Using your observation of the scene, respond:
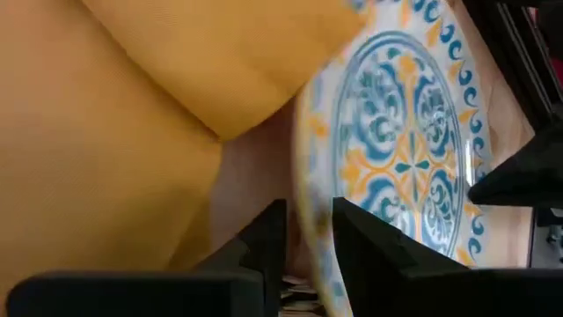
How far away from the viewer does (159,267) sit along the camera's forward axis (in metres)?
0.092

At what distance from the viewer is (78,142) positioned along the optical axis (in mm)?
82

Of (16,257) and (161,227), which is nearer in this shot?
(16,257)

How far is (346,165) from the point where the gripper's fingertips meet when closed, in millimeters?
32

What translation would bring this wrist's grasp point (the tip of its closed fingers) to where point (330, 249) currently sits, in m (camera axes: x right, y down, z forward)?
(0.008, 0.016, 0.003)

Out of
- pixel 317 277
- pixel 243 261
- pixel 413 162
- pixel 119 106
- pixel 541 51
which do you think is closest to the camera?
pixel 243 261

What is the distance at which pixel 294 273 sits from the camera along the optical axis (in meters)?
0.115

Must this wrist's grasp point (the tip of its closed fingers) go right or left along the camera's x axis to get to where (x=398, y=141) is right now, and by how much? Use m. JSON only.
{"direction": "right", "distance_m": 0.055}

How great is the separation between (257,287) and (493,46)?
33.8 centimetres

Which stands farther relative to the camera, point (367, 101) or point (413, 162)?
point (413, 162)

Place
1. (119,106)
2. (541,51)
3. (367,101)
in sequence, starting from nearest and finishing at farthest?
1. (119,106)
2. (367,101)
3. (541,51)

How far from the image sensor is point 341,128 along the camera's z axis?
0.127 m

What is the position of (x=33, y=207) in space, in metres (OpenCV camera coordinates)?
(-0.066, 0.012, 0.075)

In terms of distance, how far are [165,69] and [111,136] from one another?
2.7 centimetres

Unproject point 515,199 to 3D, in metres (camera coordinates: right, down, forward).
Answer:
(0.161, 0.026, 0.196)

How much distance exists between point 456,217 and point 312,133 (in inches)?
5.92

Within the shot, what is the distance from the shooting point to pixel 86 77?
3.32 inches

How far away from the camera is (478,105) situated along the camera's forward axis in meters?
0.223

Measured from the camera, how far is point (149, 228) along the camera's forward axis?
9.1 cm

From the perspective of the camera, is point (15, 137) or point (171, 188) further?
point (171, 188)

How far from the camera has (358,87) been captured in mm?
138

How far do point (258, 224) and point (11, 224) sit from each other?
0.063 meters

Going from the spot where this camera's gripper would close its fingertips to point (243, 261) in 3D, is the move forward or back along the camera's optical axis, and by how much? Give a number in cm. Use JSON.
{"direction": "back", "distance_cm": 4.9}

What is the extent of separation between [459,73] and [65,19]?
0.228 m

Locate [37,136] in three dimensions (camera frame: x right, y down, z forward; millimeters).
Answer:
(-67, -7, 77)

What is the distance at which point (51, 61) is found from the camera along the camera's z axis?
80 millimetres
